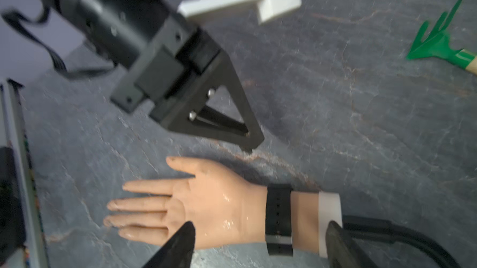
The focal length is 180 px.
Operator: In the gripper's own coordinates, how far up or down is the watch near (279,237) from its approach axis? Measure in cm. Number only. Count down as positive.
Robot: 4.5
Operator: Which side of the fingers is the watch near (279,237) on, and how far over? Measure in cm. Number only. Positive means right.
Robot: 1.6
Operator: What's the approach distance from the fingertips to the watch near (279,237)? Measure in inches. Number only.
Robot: 1.2
